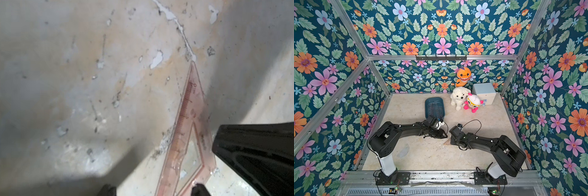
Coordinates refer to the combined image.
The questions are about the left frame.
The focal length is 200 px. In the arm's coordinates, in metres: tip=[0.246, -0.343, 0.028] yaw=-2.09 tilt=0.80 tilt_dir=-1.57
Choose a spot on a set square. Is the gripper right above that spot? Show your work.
Set square: at (184, 148)
Spot straight below the gripper: (156, 194)
Offset right in the image ≈ 0.042 m
Offset up in the image ≈ 0.002 m
Image right, in the arm's axes = (cos(yaw), sin(yaw)) = (cos(-2.09), sin(-2.09)) = (-0.496, -0.868)
Image up, in the arm's axes = (-sin(yaw), cos(yaw)) = (0.868, -0.496)
Move = offset right · image right + offset up · image up = 0.042 · (-0.496, -0.868) + 0.002 · (0.868, -0.496) = (-0.019, -0.037) m
New position = tip + move = (0.246, -0.343) + (-0.019, -0.037) = (0.227, -0.380) m
Length of the move = √((-0.019)² + (-0.037)²) = 0.042 m
Lined up (within 0.02 m)? 0.042 ≥ 0.02, so no
